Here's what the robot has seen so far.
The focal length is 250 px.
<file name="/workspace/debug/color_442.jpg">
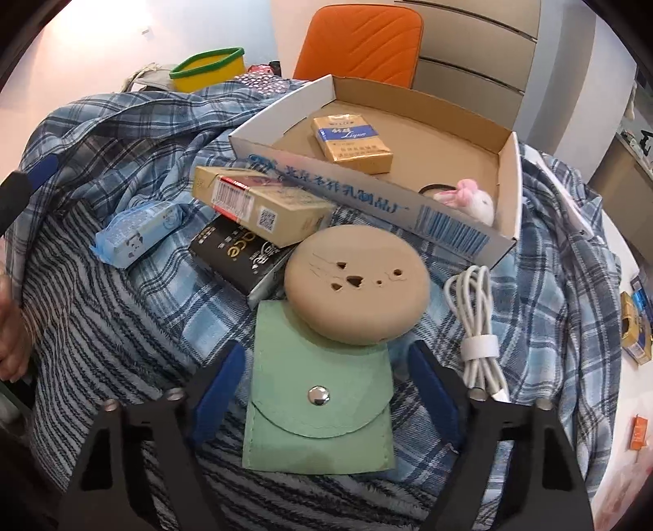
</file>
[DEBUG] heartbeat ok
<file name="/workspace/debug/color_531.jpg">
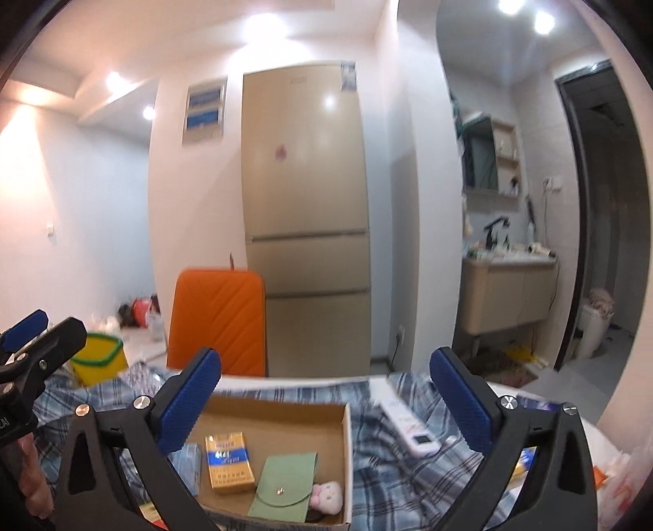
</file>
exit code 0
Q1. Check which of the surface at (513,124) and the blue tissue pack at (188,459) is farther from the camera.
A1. The surface at (513,124)

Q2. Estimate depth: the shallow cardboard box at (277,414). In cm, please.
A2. Roughly 32.1 centimetres

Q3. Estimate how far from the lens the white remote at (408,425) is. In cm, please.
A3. Roughly 28.1 centimetres

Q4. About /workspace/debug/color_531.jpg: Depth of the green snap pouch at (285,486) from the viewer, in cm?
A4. Roughly 19.8 centimetres

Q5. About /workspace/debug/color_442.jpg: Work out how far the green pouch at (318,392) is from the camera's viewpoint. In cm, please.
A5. Roughly 10.8 centimetres

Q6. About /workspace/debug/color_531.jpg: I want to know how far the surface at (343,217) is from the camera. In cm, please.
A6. Roughly 99.2 centimetres

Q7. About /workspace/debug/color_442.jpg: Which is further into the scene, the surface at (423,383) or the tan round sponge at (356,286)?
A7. The tan round sponge at (356,286)

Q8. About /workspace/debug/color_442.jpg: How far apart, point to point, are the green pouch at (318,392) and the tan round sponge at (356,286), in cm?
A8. Roughly 5.8 centimetres

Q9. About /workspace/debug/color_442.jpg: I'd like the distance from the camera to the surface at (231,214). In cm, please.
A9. Roughly 14.1 centimetres

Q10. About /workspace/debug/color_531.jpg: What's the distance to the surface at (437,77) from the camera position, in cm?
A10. Roughly 90.9 centimetres

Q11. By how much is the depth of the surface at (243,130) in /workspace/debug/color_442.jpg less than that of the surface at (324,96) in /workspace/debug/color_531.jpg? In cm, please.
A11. 68.4 centimetres

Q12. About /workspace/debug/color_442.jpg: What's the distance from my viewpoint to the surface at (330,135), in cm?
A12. Roughly 20.5 centimetres

